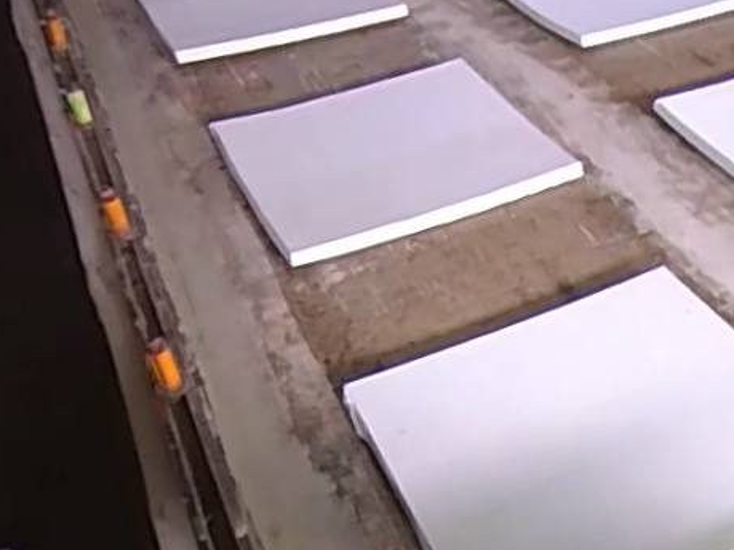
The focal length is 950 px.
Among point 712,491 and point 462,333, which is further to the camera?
point 462,333

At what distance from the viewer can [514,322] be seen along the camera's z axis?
673 millimetres

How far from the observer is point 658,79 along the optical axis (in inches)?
37.30

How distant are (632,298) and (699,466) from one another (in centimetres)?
16.3

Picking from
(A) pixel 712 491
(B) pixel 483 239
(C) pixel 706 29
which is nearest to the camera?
(A) pixel 712 491

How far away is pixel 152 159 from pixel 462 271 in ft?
1.200

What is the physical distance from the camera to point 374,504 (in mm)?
576

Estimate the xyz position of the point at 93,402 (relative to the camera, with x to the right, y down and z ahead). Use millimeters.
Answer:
(-474, 222, 1706)

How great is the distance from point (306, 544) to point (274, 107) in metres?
0.490

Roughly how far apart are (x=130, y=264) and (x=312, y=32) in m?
0.432

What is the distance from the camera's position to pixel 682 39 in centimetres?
100.2

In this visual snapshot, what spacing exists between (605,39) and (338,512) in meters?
0.645

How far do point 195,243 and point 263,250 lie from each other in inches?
3.01

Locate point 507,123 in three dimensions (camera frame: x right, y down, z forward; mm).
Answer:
(128, -137, 852)

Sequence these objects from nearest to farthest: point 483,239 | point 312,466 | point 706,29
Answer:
point 312,466
point 483,239
point 706,29

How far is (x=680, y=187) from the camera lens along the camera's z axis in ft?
2.618

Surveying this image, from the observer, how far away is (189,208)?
33.87 inches

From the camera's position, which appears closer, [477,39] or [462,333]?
[462,333]

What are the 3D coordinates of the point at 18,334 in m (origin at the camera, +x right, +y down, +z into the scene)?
(-0.606, 0.104, 1.719)

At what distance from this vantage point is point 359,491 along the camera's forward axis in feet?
1.917

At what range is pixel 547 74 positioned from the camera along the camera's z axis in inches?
38.04

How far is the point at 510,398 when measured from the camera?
0.601m
